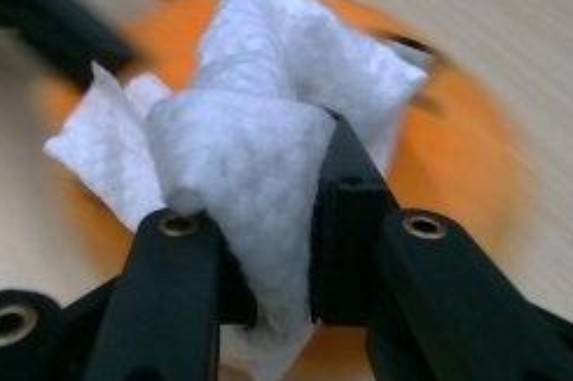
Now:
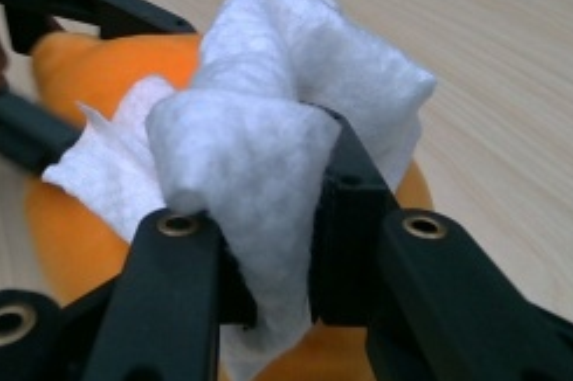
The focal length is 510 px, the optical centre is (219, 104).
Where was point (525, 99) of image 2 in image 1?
[498, 81]
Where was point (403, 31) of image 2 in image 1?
out of view
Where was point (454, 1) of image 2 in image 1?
out of view
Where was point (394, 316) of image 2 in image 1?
on the gripper
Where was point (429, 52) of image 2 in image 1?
[409, 21]
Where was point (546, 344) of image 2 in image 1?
on the gripper
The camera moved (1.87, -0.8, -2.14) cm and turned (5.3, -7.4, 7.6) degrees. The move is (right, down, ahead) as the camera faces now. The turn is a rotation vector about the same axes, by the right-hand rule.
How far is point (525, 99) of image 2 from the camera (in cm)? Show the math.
In image 1: (498, 81)
Lens distortion: small
Without the rotation = (498, 81) rotated by (-5.3, 7.4, -7.6) degrees = (586, 84)
Shift in x = 586 − 525 = 61 px
Pixels from centre = 586 − 219 = 367 px
Depth = (focal length × move right − pixels from centre × move ahead) / shift = (510 × 1.87 − 367 × (-2.14)) / 61 = (953.7 − (-785.38)) / 61 = 1739.08 / 61 = 28.5 cm
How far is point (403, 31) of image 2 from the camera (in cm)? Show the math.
In image 1: out of view, so can't triangulate
Estimated depth ≈ 34.6 cm
